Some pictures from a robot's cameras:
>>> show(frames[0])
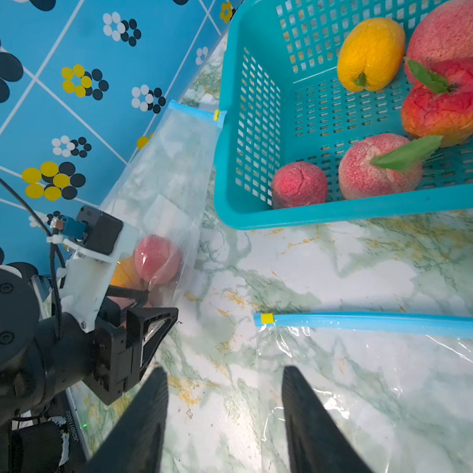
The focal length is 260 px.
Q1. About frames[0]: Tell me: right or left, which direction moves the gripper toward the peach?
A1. Right

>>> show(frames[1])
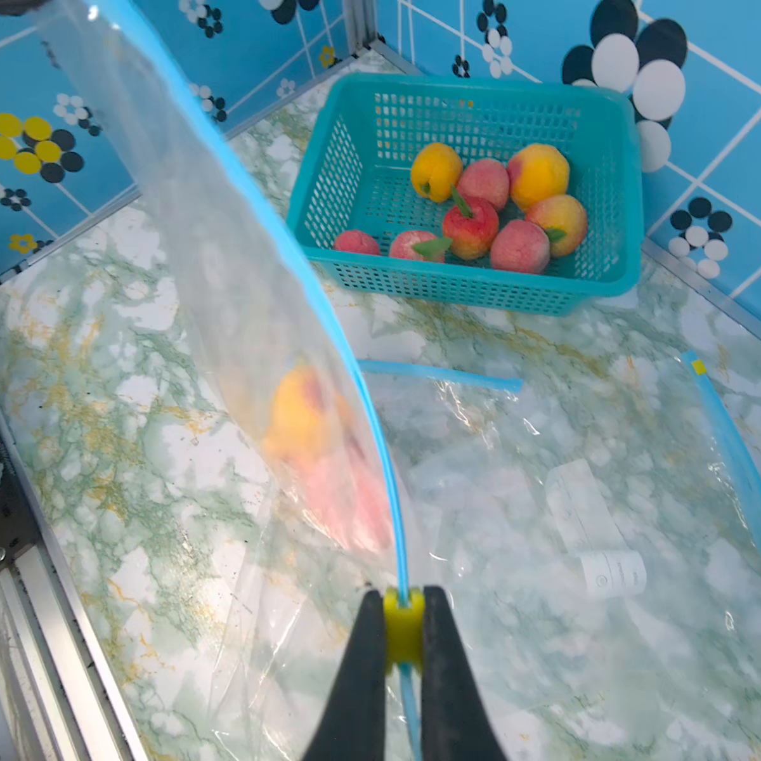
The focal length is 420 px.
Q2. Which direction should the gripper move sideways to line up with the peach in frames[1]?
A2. Right

